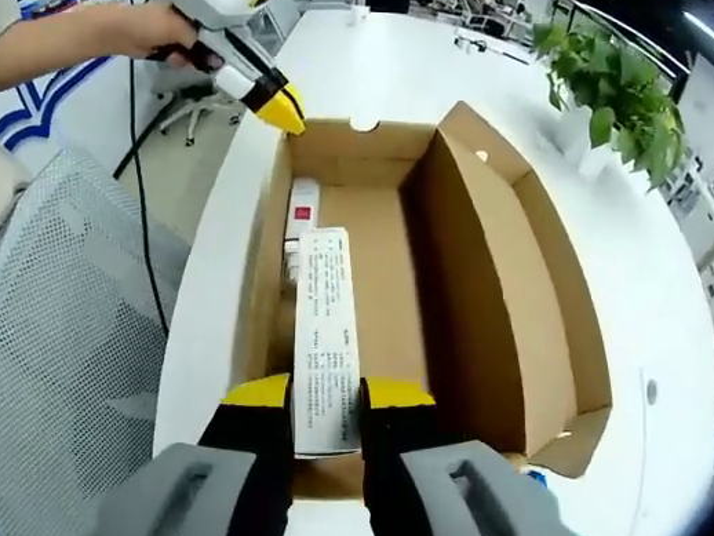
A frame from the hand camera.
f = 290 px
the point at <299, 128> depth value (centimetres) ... 23.8
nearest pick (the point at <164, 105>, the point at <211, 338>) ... point at <211, 338>
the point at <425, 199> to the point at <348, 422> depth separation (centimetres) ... 18.7
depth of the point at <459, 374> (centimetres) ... 20.6
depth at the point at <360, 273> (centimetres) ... 26.7
